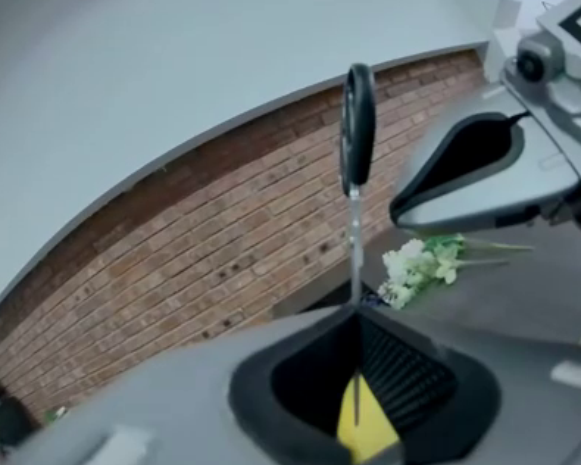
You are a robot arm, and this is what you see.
How far into the scene is the point at (508, 36), counting from the camera?
63.8 centimetres
I want to know how far the scissors at (356, 127) is from the camera.
9.8 centimetres
At what distance from the camera does the point at (158, 89) appear?
65.9 centimetres
What distance is the point at (403, 242) from the camera at?
76.3 centimetres
Say which is more distant from the camera: the point at (433, 209) or the point at (355, 9).
the point at (355, 9)
how far away is the point at (169, 65) from the point at (403, 242)
107.9 centimetres
If I'm looking through this camera, how far away is the point at (315, 215)?
91.2 centimetres
